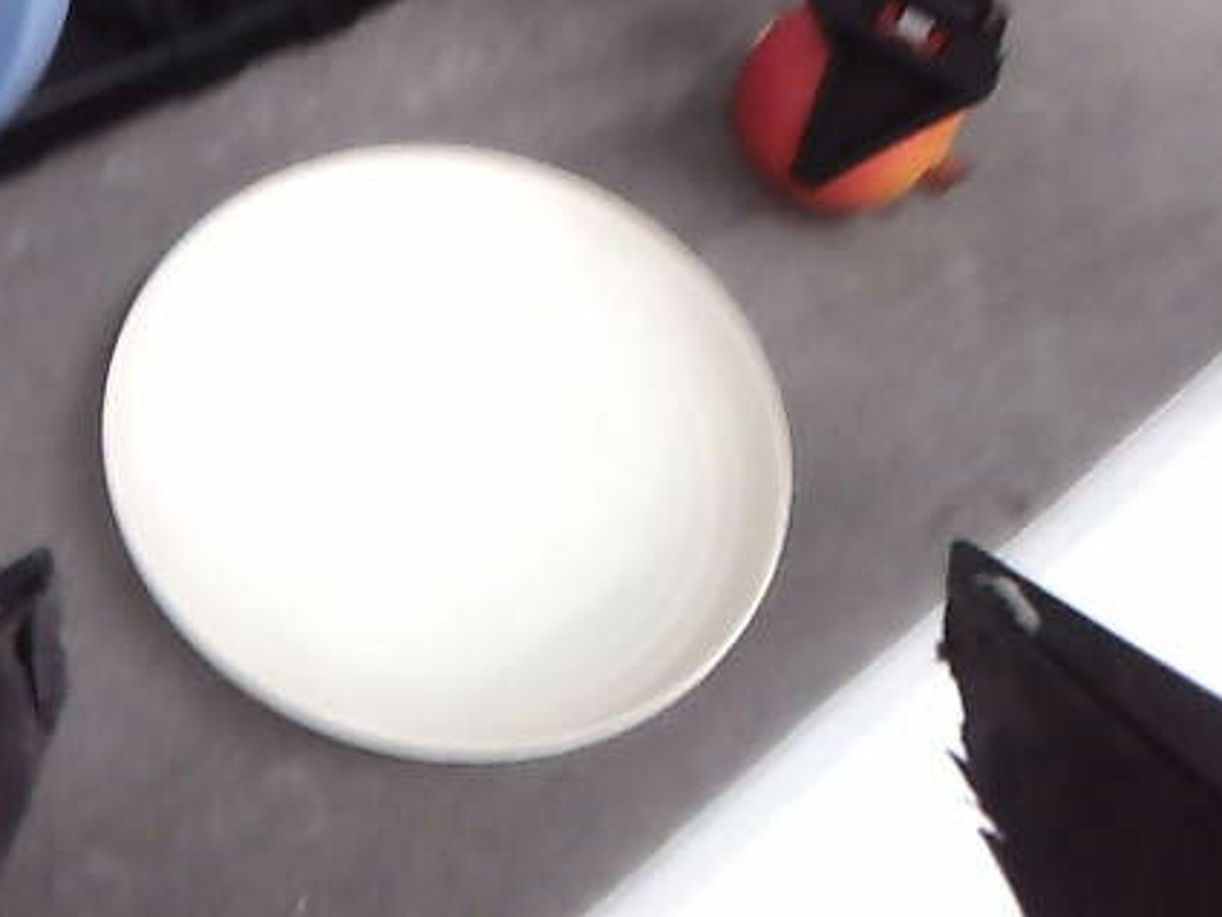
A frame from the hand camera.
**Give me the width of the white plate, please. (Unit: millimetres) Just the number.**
207

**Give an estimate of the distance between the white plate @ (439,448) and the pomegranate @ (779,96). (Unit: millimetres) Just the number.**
180

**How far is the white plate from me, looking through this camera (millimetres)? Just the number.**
408

